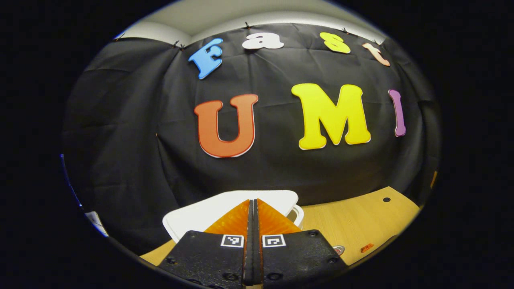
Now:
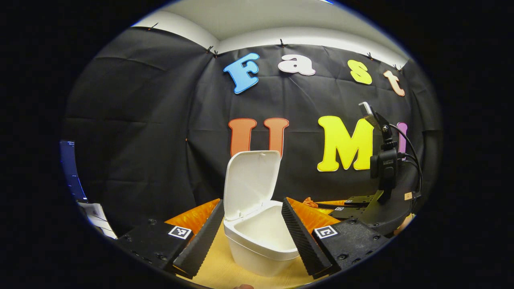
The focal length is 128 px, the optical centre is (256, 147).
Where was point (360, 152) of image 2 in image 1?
[350, 122]
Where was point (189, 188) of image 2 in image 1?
[167, 186]
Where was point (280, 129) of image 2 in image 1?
[248, 105]
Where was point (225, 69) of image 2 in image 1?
[190, 58]
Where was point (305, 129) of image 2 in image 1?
[278, 101]
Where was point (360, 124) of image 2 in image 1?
[344, 90]
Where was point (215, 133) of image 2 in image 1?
[182, 122]
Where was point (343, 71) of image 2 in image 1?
[315, 41]
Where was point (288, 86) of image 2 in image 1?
[254, 61]
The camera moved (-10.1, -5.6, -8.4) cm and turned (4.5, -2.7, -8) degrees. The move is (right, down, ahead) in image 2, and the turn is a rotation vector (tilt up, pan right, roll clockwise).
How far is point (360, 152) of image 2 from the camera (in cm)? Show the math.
Match in image 1: (350, 122)
Lens distortion: too large to triangulate
Estimated depth ≈ 50.0 cm
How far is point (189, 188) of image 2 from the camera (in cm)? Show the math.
Match in image 1: (167, 186)
Lens distortion: too large to triangulate
Estimated depth ≈ 63.8 cm
